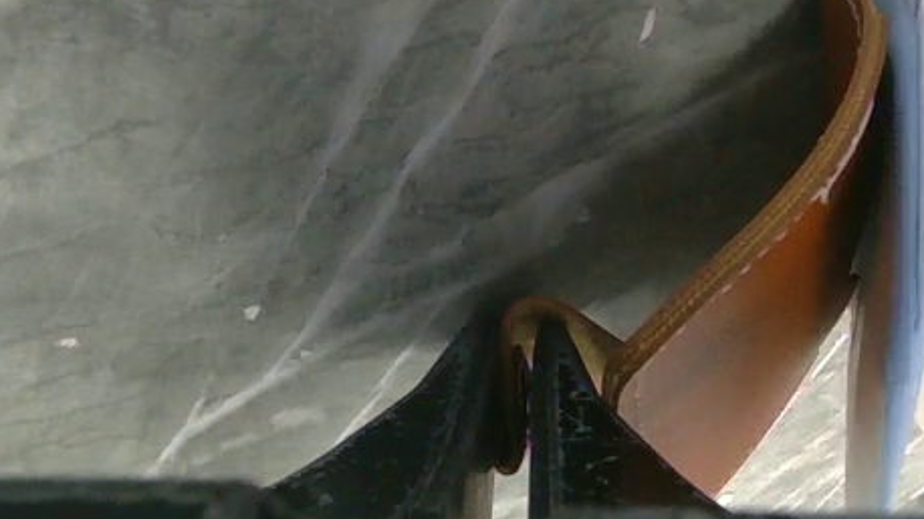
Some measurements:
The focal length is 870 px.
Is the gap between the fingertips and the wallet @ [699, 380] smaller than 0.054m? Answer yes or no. Yes
